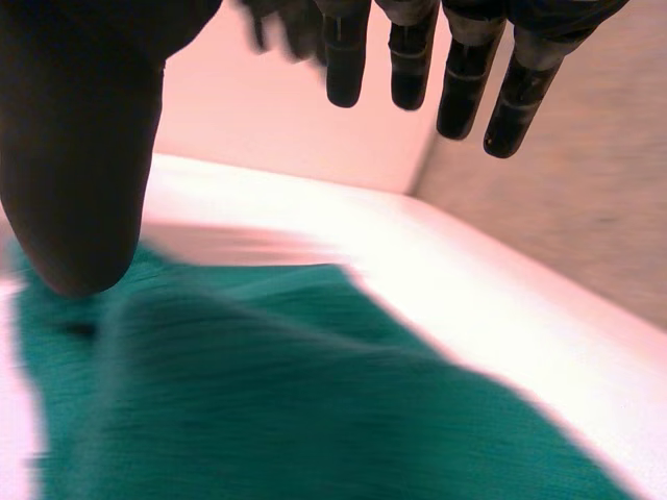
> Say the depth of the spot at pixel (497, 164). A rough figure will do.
72cm.
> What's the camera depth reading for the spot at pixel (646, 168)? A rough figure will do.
54cm.
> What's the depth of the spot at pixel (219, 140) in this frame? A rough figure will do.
57cm.
